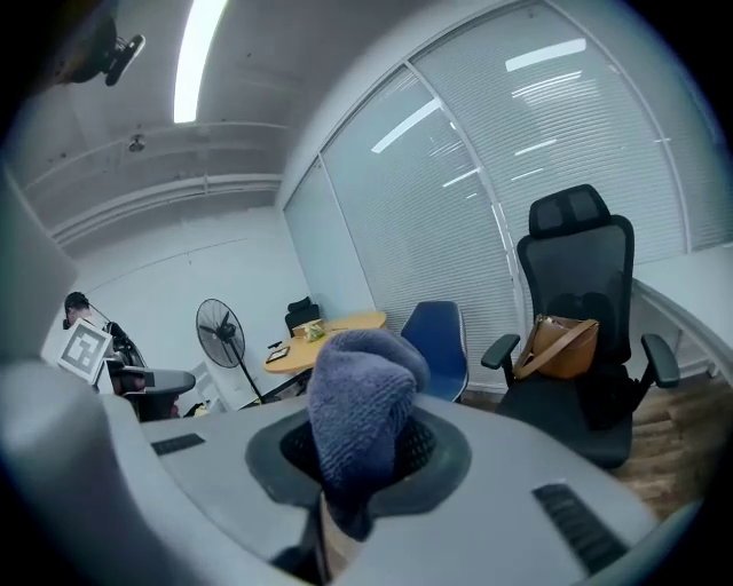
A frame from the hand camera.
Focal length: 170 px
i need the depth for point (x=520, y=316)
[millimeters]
approx. 772 mm
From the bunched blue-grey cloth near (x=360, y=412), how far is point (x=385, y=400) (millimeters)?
approx. 12 mm
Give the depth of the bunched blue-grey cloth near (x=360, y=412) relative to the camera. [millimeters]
approx. 63 mm
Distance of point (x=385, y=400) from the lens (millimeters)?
approx. 66 mm
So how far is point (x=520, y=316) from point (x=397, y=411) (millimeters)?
approx. 1100 mm
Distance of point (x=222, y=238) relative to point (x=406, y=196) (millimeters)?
approx. 2246 mm
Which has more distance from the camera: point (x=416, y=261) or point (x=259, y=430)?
point (x=416, y=261)
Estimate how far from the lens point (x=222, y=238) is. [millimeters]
approx. 1782 mm
